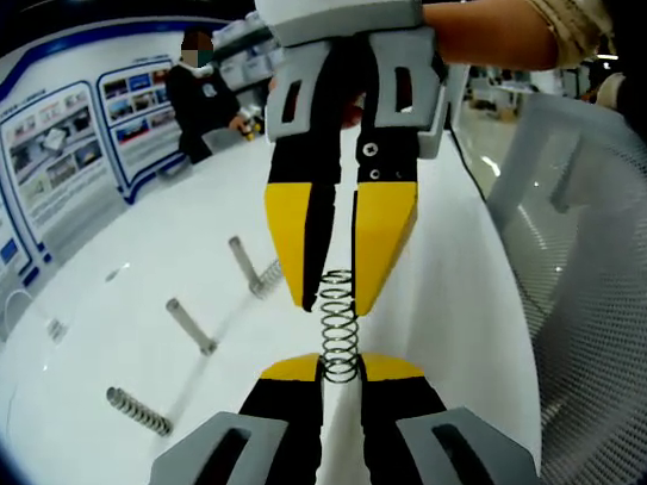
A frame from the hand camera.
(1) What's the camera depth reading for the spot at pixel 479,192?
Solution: ~11.7 inches
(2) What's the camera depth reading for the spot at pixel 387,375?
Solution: ~3.2 inches
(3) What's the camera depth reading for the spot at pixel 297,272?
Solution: ~3.6 inches
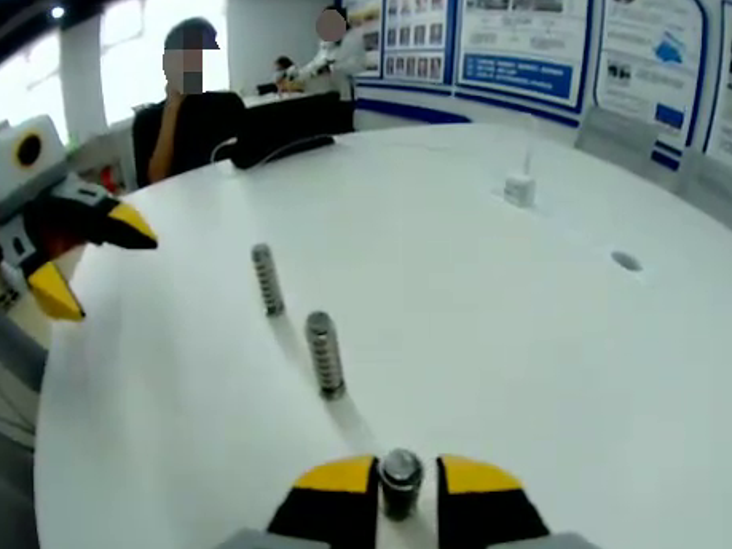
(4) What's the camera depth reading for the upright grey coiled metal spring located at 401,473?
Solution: ~3.7 inches
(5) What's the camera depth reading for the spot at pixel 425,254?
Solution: ~12.3 inches
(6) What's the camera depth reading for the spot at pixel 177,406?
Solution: ~7.1 inches
